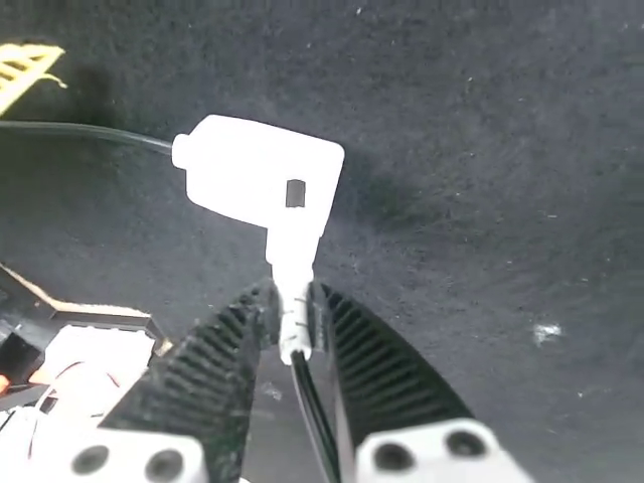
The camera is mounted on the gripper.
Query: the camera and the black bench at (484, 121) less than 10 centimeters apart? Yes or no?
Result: no
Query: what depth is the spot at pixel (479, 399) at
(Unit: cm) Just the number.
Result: 21.9
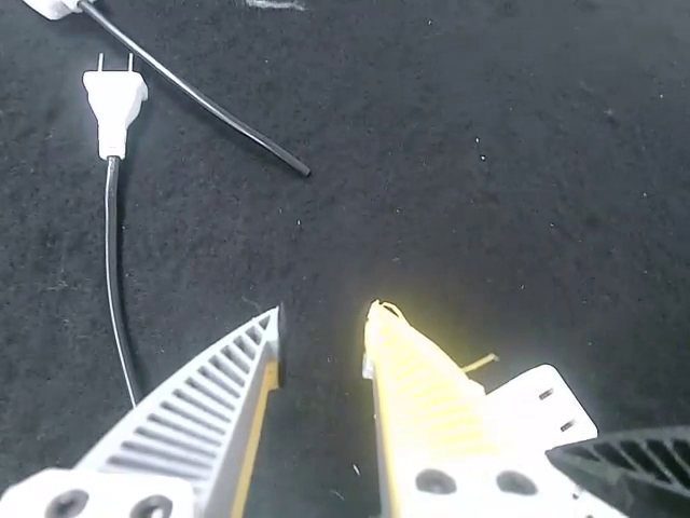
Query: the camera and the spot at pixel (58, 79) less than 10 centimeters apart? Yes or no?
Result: no
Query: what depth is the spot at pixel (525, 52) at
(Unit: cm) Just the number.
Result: 27.7
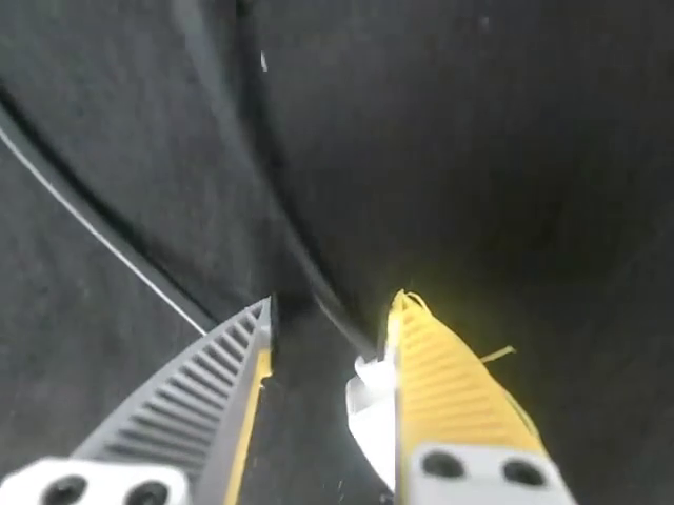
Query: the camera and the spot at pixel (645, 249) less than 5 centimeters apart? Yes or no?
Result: no
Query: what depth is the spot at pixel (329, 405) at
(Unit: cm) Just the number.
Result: 13.9
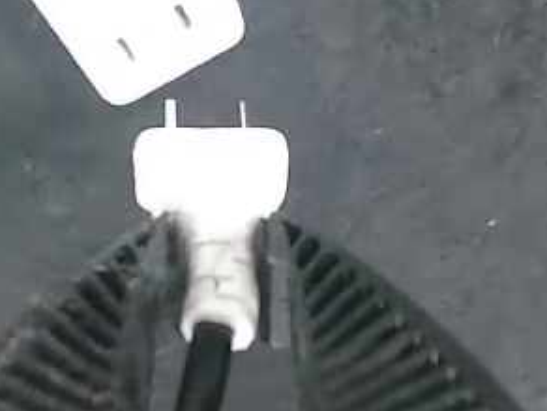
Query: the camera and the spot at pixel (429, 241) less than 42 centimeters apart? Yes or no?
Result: yes
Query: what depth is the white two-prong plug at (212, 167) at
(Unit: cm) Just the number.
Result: 13.8
